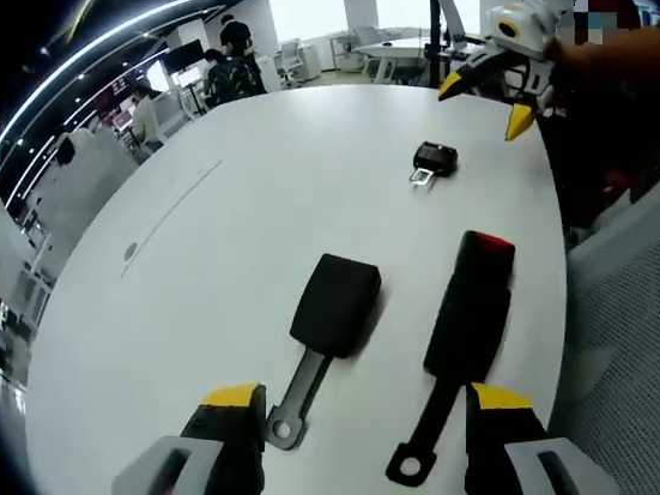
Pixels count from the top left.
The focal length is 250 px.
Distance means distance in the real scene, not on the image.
- Report the point-to-point distance between the spot at pixel 315,264 and the spot at pixel 466,224.
- 6.5 inches
- Report the point-to-point distance between the spot at pixel 459,276 and the spot at pixel 531,265.
- 3.9 inches
- Report the point-to-point distance between the spot at pixel 168,351 and the spot at pixel 333,373.
- 7.4 inches
- Say how much deeper the spot at pixel 341,150 sits than the spot at pixel 466,224.
- 5.3 inches
- Measure how much further back the spot at pixel 315,264 is relative to the spot at pixel 459,276.
- 2.8 inches
- Range to the spot at pixel 168,351?
- 8.8 inches
- Please tell me the depth of the spot at pixel 333,373 as seen from the camera.
- 7.2 inches
- How far into the scene is the spot at pixel 531,265, counting from the camera?
- 7.7 inches
